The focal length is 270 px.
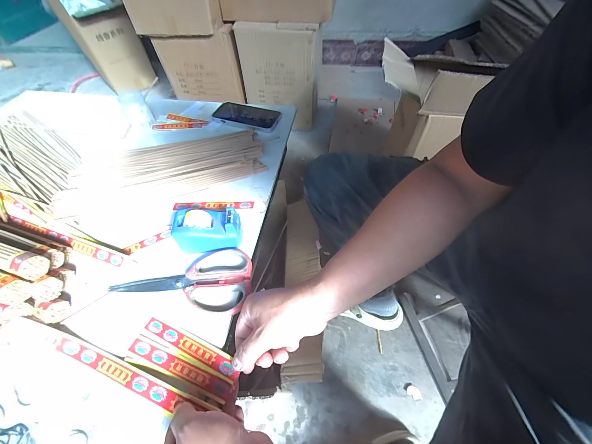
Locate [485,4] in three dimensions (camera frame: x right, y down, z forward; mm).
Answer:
(964, -1104, 1352)

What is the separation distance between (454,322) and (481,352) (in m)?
0.447

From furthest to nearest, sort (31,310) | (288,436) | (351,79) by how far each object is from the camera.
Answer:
(351,79)
(288,436)
(31,310)

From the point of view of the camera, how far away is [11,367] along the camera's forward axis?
1.095 ft

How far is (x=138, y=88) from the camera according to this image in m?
1.551

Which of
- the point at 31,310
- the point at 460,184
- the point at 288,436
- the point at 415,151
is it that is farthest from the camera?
the point at 415,151

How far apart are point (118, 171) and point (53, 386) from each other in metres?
0.361

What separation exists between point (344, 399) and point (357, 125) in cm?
115.6

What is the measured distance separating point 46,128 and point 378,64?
1676 mm

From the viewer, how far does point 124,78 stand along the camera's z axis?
4.999 ft

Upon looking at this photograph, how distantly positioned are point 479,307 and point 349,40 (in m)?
1.590

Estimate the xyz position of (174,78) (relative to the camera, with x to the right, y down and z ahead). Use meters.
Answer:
(-0.540, -0.637, 1.181)

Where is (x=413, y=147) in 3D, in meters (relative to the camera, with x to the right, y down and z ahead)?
(0.333, -0.211, 0.753)

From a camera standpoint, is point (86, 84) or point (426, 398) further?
point (86, 84)

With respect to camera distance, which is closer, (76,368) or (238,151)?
(76,368)

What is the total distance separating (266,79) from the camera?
1.116 metres

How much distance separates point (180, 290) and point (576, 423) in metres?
0.472

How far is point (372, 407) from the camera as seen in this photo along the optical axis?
65.4cm

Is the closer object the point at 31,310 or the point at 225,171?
the point at 31,310

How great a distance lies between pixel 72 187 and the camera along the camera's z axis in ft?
1.682

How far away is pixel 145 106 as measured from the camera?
24.34 inches

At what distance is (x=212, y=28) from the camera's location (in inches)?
41.50

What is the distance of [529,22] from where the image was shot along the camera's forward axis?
1.053 m
